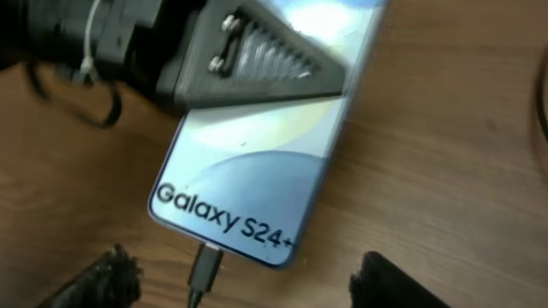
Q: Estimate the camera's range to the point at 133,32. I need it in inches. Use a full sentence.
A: The estimated depth of the point at 133,32 from the camera is 5.7 inches.
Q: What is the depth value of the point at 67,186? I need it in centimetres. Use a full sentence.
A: The point at 67,186 is at a depth of 38.4 centimetres.
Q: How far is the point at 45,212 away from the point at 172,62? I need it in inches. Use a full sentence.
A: The distance from the point at 45,212 to the point at 172,62 is 12.1 inches.
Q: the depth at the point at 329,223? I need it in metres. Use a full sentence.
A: Looking through the camera, the point at 329,223 is about 0.310 metres away.
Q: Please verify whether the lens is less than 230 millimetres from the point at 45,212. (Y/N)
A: N
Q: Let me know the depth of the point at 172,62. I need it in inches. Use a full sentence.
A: From where the picture was taken, the point at 172,62 is about 6.4 inches away.
